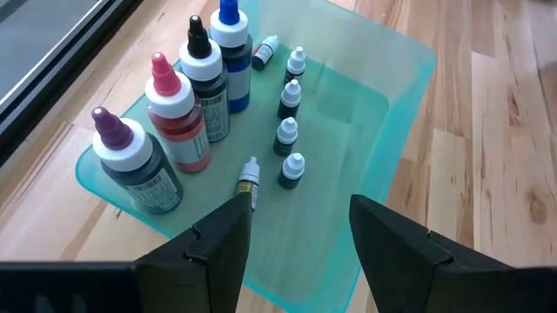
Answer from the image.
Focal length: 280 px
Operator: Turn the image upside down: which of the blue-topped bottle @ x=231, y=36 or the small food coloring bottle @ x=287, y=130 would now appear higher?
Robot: The small food coloring bottle
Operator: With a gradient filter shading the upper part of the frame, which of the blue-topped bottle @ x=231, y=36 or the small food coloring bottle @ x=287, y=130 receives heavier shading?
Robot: The blue-topped bottle
